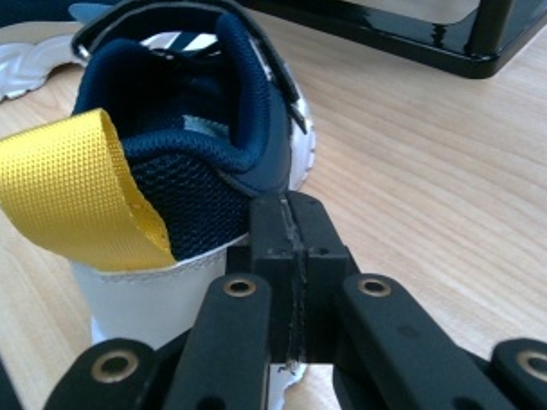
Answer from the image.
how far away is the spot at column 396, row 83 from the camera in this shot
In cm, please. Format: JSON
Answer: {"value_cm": 25}
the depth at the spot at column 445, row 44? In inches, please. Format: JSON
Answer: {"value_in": 10}
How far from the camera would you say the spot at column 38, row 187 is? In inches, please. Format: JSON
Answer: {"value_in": 3}
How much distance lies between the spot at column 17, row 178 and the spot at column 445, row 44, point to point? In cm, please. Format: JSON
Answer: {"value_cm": 25}
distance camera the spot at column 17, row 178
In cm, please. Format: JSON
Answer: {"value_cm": 9}
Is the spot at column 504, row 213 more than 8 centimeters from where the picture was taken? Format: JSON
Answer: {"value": true}
